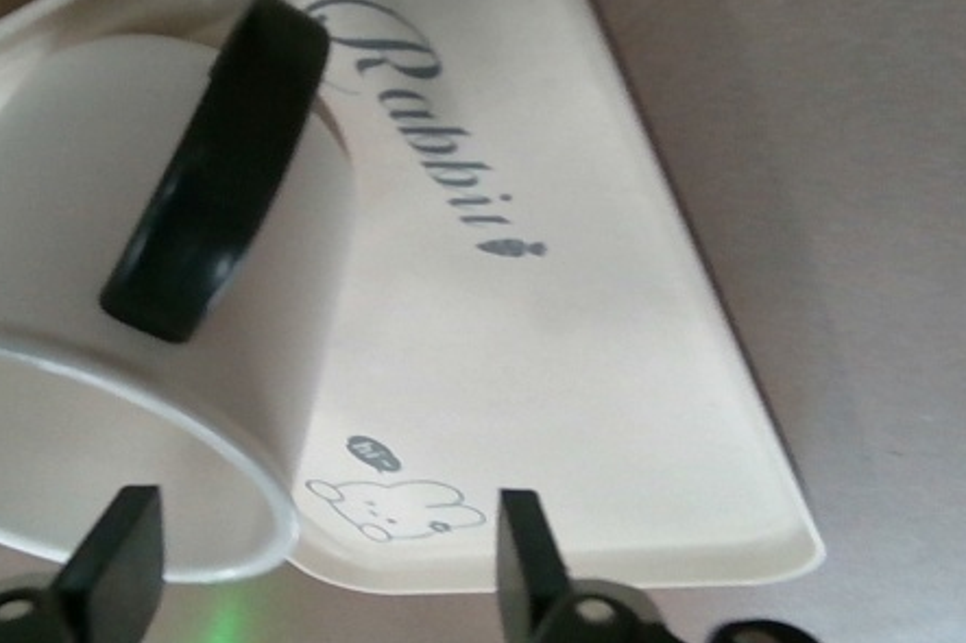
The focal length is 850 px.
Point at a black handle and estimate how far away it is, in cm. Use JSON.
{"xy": [214, 192], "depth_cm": 12.4}
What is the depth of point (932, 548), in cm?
30.3
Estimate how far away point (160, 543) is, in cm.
16.0
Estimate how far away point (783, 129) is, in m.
0.18
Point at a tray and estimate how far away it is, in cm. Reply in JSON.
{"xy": [535, 336], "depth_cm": 24.5}
